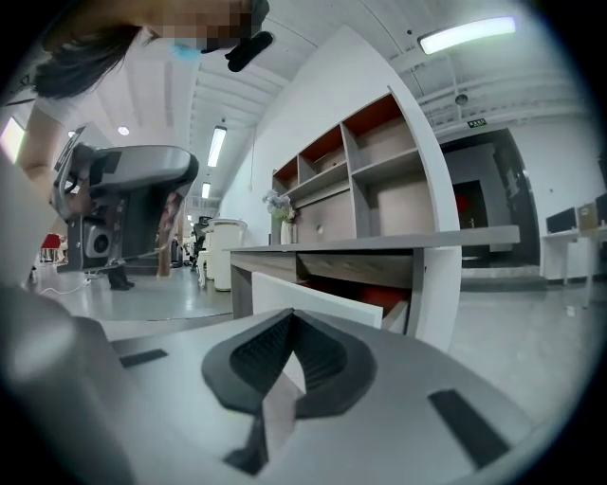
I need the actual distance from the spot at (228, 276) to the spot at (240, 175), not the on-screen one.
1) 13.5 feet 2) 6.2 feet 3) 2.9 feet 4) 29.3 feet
2)
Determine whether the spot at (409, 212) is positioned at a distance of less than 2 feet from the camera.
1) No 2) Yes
2)
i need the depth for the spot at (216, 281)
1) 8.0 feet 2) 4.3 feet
2)
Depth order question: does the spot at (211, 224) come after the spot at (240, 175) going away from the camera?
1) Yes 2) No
2)
